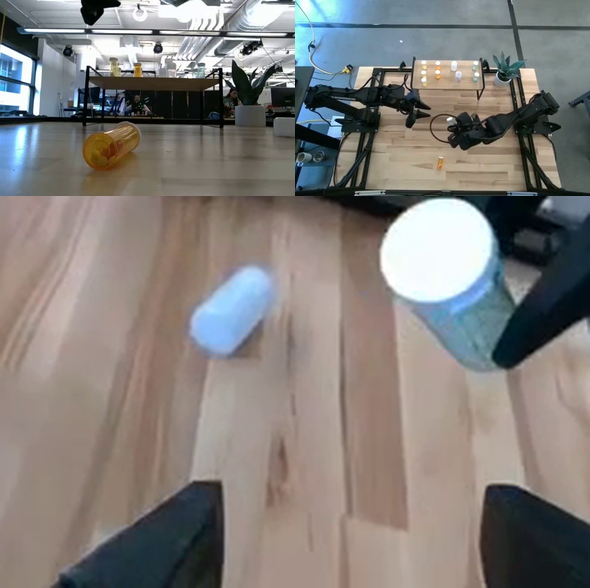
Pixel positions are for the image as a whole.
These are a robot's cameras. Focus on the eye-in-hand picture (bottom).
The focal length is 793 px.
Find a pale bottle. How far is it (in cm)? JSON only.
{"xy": [230, 308], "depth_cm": 49.7}
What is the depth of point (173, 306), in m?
0.519
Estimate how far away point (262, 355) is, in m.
0.517
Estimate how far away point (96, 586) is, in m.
0.072
